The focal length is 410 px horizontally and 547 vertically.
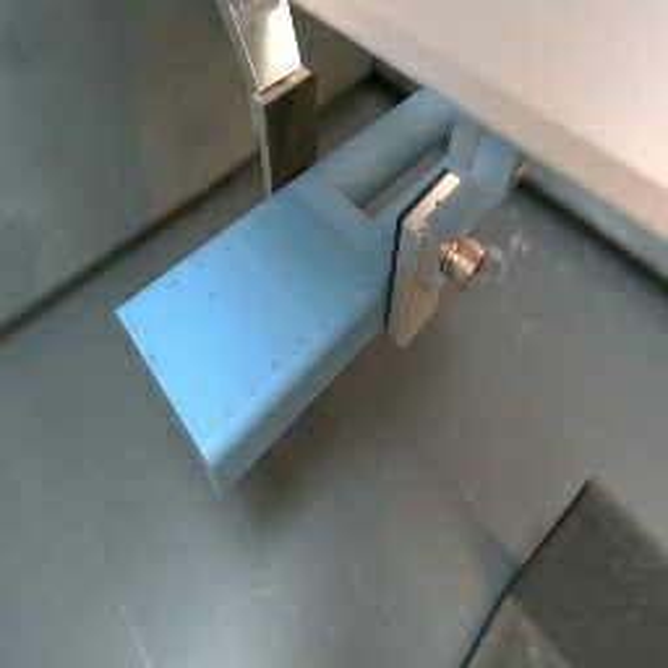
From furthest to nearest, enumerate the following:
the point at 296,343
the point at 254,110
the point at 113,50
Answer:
the point at 113,50
the point at 254,110
the point at 296,343

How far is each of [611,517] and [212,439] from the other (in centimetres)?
11.9

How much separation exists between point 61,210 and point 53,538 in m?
0.114

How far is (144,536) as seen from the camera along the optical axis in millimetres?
155

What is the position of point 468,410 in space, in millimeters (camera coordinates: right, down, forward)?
(62, 25, 178)

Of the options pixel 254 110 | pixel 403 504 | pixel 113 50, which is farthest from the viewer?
pixel 113 50

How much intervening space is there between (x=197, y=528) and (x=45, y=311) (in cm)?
11.9

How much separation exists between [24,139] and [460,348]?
0.707ft

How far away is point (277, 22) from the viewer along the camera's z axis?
0.133 meters

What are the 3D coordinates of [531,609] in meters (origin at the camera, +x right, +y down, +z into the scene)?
(0.069, 0.070, 0.136)

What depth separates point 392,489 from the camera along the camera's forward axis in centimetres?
16.3

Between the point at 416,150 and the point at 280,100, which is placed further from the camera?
the point at 416,150

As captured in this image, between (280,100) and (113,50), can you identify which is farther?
(113,50)

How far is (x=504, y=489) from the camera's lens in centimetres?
16.3

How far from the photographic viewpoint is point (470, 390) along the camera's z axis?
0.599 feet

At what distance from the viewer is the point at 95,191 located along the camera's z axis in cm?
20.2

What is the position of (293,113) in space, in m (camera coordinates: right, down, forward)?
(-0.011, -0.058, 0.142)

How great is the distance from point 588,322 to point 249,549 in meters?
0.177

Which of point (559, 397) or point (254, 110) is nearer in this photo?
point (254, 110)

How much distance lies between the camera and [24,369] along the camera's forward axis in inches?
7.35

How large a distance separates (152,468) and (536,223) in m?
0.219

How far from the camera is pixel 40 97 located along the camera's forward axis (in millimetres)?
188

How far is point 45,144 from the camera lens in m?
0.190
